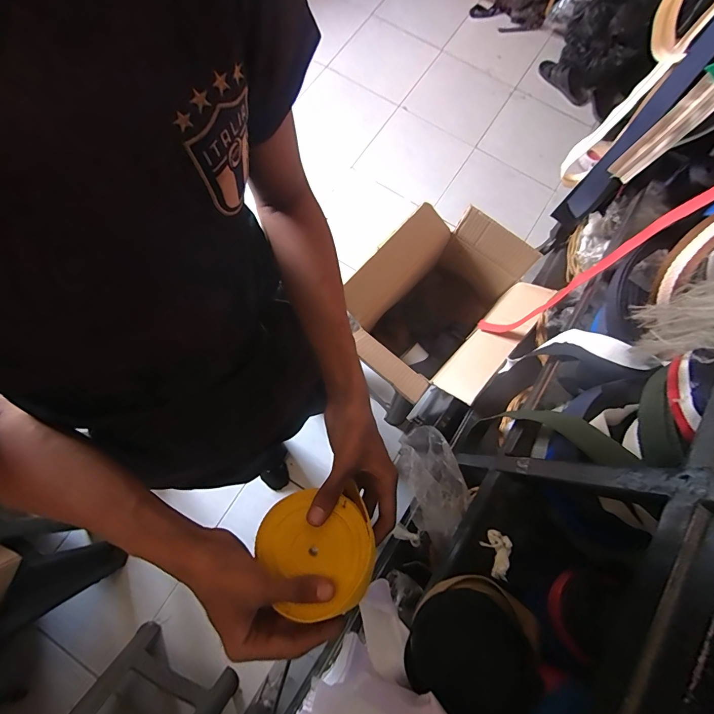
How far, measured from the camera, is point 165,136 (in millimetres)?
197

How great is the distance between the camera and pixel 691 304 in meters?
0.238

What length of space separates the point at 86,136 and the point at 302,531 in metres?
0.306

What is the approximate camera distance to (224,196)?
0.249 metres

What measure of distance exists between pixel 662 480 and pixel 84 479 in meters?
0.427

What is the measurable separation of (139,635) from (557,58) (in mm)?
2707

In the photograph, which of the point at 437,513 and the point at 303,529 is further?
the point at 437,513

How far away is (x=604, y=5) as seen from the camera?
1.456 metres

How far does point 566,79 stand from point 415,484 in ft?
6.495

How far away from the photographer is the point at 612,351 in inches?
15.58

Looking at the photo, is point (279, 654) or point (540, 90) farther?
point (540, 90)

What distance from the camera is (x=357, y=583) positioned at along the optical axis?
1.035ft

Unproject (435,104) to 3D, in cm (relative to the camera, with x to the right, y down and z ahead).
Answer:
(35.6, -114.8, 168.5)

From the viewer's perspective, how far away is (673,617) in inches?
6.52

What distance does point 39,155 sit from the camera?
0.155 meters

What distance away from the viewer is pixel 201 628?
1.177m

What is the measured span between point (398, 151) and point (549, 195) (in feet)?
2.213

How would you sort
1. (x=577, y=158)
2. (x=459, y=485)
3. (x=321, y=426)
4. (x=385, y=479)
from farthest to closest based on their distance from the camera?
1. (x=321, y=426)
2. (x=577, y=158)
3. (x=459, y=485)
4. (x=385, y=479)

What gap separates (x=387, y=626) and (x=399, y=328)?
2.003 ft

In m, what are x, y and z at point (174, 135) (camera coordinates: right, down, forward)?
(-0.099, -0.120, 0.200)

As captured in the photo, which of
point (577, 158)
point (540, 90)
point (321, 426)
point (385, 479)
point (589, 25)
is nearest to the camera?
point (385, 479)

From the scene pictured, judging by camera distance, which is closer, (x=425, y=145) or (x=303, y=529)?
(x=303, y=529)

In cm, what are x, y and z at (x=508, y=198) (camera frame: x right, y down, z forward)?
(65.8, -69.1, 161.3)
